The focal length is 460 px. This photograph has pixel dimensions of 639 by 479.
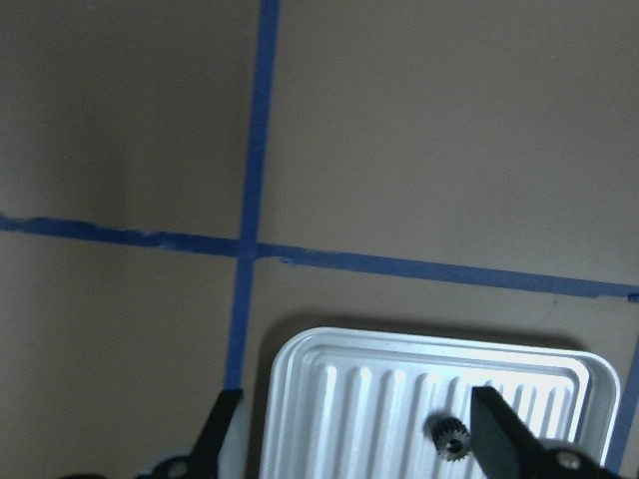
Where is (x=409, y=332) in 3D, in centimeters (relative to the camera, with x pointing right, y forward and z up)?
(5.0, 26.4, -5.3)

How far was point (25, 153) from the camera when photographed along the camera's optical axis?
243mm

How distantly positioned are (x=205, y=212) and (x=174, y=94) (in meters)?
0.063

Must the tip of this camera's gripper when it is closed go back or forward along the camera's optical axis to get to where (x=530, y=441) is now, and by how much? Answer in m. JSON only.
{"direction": "back", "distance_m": 0.046}

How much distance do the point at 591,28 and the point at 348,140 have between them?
13.8cm

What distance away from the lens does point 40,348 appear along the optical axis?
0.260 m

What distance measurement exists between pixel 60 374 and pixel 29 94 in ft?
0.504

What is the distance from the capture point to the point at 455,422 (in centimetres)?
26.7

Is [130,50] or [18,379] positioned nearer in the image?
[130,50]

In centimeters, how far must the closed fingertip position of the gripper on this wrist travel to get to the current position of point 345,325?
10.3

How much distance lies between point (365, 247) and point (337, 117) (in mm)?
71

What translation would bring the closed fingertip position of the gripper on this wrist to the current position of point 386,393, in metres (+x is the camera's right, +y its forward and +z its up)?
(0.026, 0.107, -0.031)

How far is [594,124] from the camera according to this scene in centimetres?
24.7

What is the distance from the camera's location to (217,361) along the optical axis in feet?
0.865

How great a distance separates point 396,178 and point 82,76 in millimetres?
171

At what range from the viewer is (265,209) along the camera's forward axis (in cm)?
25.0

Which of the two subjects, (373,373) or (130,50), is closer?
(130,50)

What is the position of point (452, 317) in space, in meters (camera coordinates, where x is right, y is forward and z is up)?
(0.074, 0.262, -0.044)

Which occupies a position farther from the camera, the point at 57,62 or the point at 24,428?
the point at 24,428

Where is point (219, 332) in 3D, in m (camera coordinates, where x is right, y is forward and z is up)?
(-0.058, 0.261, -0.052)

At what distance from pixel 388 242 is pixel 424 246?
0.020 m

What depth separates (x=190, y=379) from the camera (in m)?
0.265

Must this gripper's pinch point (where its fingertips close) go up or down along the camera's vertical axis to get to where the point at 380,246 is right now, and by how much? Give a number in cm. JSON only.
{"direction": "up", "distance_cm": 5.4}

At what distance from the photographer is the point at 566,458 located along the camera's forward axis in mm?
104

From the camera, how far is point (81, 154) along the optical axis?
0.243 metres
